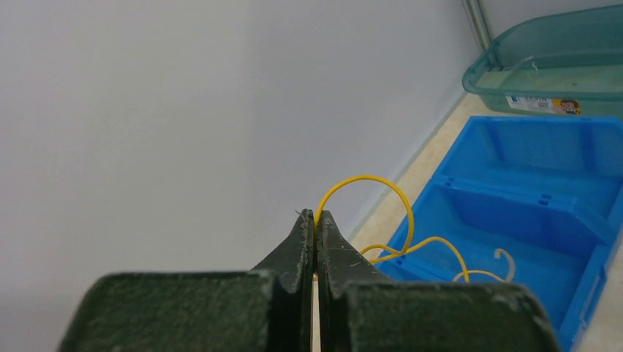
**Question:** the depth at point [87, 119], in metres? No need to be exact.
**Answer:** roughly 0.44 m

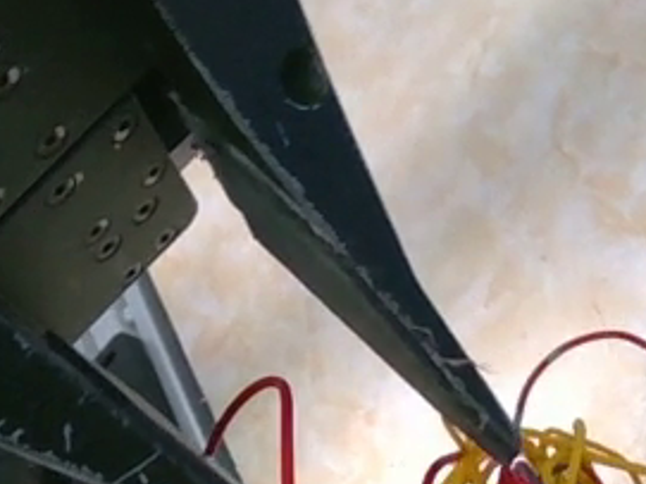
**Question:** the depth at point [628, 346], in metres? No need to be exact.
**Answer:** roughly 0.34 m

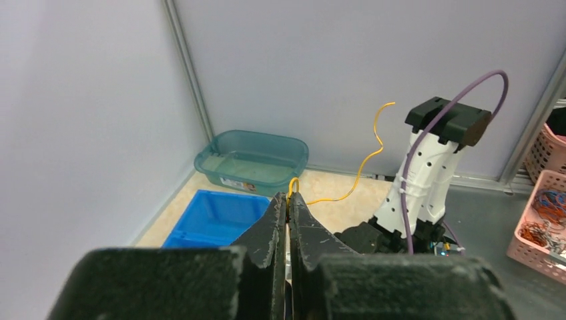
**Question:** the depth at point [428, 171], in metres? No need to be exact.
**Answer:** roughly 0.46 m

